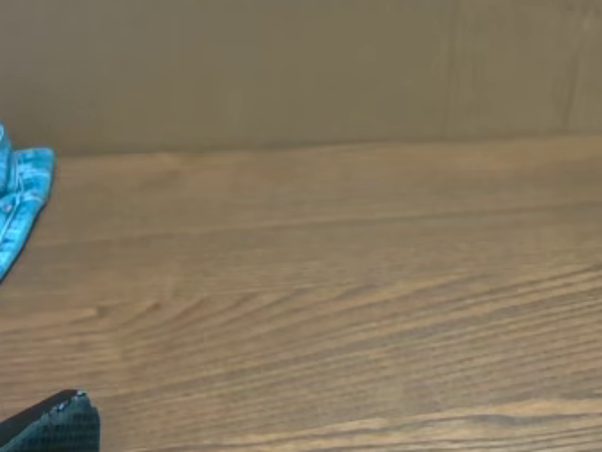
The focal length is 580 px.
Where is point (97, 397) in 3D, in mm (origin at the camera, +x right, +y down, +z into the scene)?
(-109, 93, 333)

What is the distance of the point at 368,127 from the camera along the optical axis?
0.62 m

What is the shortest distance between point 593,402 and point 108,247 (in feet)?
1.17

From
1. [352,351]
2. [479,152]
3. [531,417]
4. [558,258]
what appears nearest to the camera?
[531,417]

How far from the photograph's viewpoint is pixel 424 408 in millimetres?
310

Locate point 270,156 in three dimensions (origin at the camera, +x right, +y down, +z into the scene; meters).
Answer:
(-0.029, -0.071, 0.604)

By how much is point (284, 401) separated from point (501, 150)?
0.40m

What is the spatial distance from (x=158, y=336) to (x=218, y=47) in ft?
1.01

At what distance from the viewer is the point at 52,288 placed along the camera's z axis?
1.384 ft

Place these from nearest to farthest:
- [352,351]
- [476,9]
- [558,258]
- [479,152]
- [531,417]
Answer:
1. [531,417]
2. [352,351]
3. [558,258]
4. [476,9]
5. [479,152]

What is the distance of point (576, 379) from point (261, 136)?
1.322 feet

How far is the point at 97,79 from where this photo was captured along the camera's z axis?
578mm

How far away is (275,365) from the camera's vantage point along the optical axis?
13.61 inches

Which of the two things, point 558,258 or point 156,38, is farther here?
point 156,38

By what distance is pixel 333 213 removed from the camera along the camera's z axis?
0.50 meters

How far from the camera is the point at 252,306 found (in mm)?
393

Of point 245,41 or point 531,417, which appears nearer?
point 531,417

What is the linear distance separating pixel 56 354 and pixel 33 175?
0.24 meters

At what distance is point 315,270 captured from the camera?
0.43m

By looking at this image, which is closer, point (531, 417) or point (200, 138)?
point (531, 417)

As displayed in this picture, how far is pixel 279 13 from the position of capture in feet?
1.82

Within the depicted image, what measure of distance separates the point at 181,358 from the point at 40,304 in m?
0.12

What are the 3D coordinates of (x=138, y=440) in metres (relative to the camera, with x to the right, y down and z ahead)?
(-0.081, 0.108, 0.306)
